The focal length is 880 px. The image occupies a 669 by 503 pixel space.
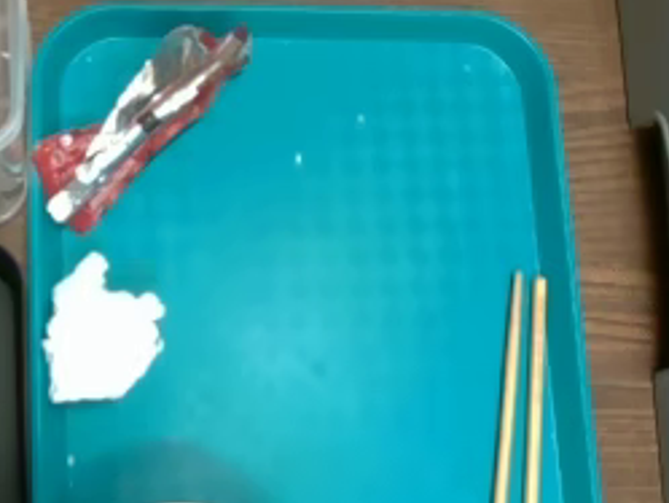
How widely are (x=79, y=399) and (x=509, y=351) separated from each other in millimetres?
241

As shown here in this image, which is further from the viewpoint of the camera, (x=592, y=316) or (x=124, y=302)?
(x=592, y=316)

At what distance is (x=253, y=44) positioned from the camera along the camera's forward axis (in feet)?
1.688

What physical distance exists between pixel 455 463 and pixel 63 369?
0.219 metres

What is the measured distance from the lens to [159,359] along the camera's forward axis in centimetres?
46.3

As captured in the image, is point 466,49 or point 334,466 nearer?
point 334,466

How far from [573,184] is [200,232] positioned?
22.9 centimetres

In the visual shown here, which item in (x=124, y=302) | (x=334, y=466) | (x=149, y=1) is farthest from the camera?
(x=149, y=1)

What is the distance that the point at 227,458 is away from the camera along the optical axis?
1.504 feet

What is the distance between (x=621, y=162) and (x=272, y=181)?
21.9 cm

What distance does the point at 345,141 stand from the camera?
0.513 metres

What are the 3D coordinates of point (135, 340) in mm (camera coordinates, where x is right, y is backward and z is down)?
(-101, -438, 45)

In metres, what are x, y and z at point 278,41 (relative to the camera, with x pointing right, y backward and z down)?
(-0.034, -0.518, -0.121)

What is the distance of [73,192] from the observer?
1.475ft

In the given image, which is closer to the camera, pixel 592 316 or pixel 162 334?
pixel 162 334

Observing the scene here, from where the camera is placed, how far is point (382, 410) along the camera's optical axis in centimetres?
48.2

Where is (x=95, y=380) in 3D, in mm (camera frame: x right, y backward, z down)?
(-121, -431, 65)

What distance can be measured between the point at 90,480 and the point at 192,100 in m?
0.205

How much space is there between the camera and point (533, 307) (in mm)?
515

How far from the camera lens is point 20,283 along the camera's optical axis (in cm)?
45.1

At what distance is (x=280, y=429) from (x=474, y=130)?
0.695 ft

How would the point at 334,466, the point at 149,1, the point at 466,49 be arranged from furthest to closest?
the point at 466,49
the point at 149,1
the point at 334,466

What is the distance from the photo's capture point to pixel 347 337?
0.487 m
